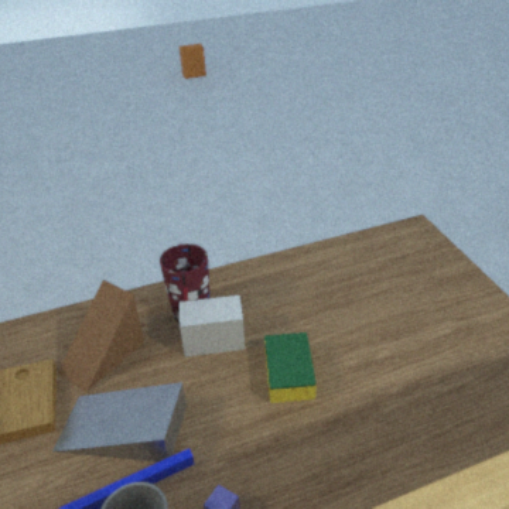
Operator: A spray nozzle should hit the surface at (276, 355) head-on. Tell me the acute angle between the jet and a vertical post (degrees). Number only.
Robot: 0
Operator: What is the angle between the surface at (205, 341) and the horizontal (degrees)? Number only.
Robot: 90
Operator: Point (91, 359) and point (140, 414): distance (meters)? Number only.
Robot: 0.138
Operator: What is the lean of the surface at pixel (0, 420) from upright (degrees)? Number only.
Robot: 90
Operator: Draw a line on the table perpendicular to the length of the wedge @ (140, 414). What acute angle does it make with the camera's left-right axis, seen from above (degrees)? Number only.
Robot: 79
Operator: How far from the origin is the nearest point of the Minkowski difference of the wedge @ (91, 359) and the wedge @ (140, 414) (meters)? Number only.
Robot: 0.008
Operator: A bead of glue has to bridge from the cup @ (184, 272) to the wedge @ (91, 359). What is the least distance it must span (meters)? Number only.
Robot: 0.055
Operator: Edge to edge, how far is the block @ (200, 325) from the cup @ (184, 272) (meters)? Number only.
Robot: 0.008
